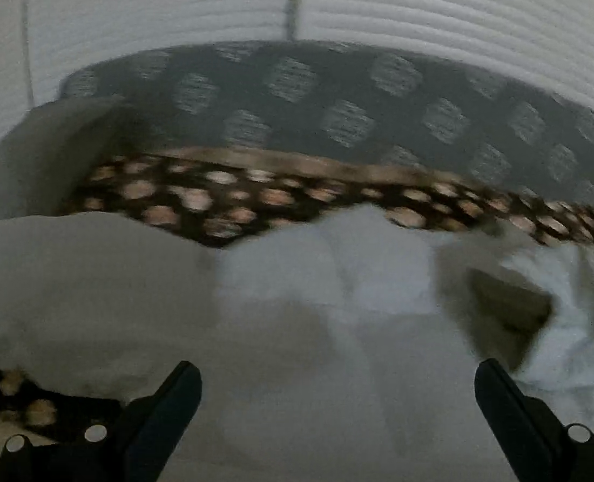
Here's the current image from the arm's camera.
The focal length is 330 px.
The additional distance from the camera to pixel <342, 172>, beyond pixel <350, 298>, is 33.0 cm.
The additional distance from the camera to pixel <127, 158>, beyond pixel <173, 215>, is 10.4 cm.
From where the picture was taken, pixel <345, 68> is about 53.1 cm away.
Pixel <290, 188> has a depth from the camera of 53.5 cm.
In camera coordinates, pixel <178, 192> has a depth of 49.4 cm.
